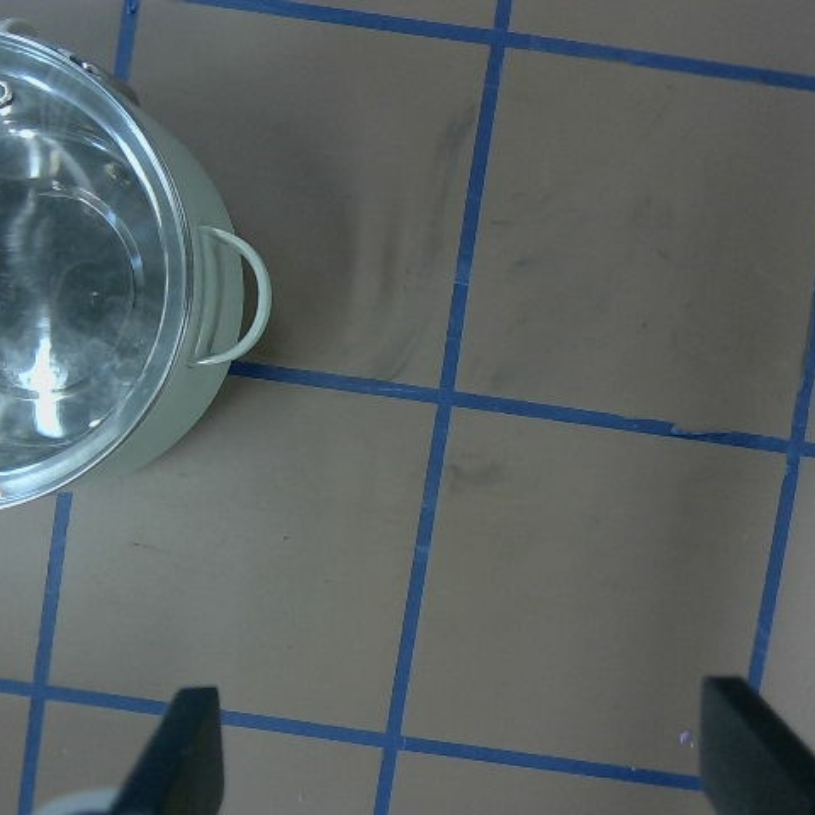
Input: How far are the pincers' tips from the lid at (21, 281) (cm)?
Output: Distance is 32.5 cm.
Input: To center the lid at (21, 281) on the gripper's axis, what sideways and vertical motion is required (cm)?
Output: Move the gripper 19.8 cm left and 10.0 cm up.
